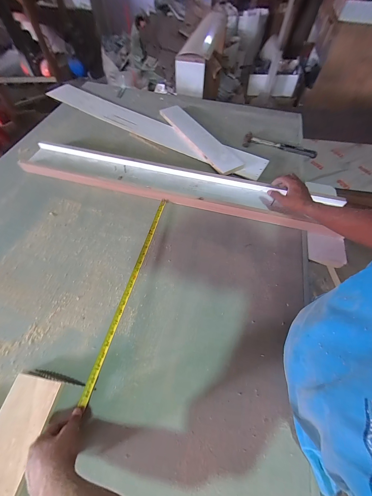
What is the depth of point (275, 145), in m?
0.860
